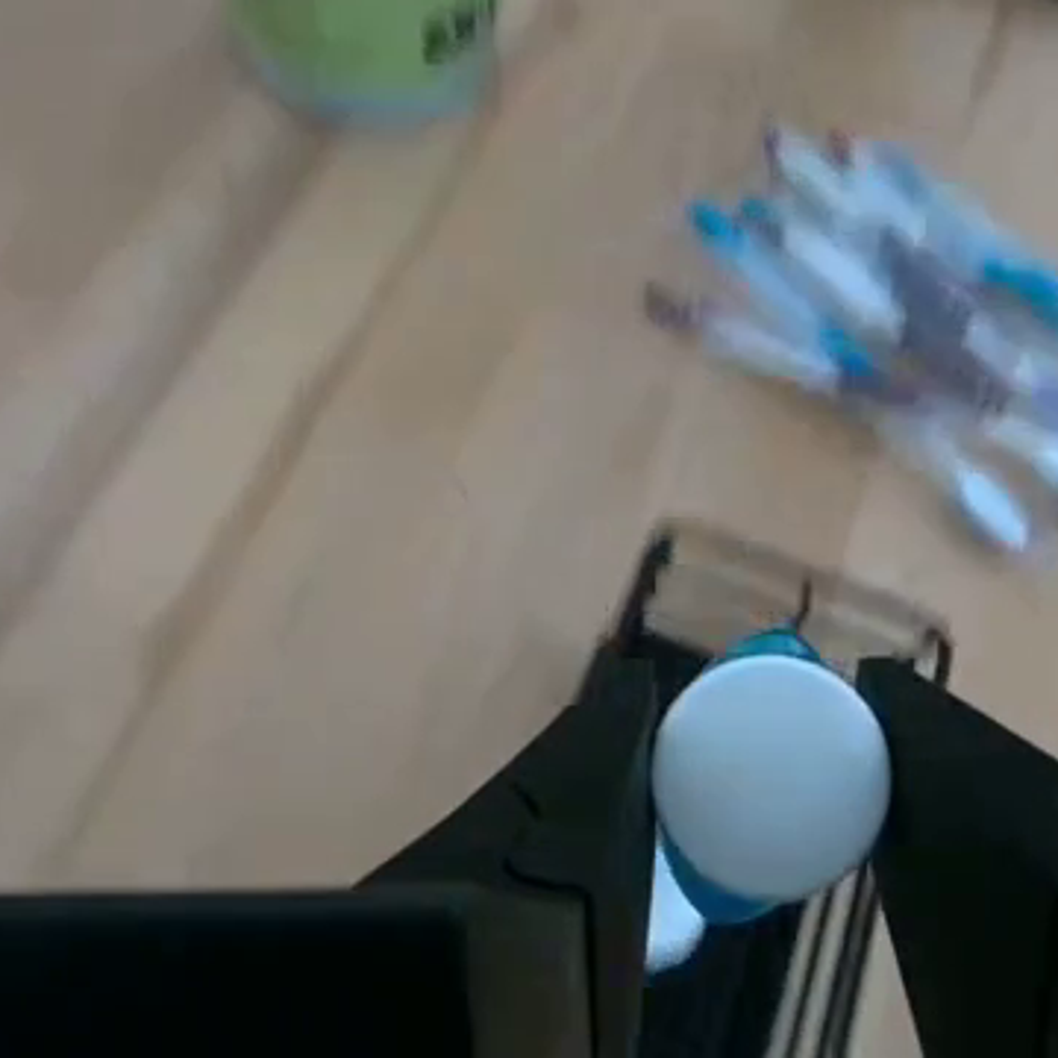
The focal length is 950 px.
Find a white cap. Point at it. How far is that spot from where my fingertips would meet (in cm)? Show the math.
Where the fingertips would meet: at (751, 697), depth ≈ 10.9 cm
White cap: at (768, 774), depth ≈ 8.8 cm
Ahead = object depth - fingertip depth = 8.8 - 10.9 = -2.1 cm
Right of the fingertips ≈ 0.0 cm
Down from the fingertips ≈ 0.4 cm
Distance = √(ahead² + right² + down²) = √((-2.1)² + 0.0² + 0.4²) = 2.1 cm
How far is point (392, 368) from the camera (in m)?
0.341
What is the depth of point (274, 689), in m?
0.291
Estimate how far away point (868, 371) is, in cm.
36.0
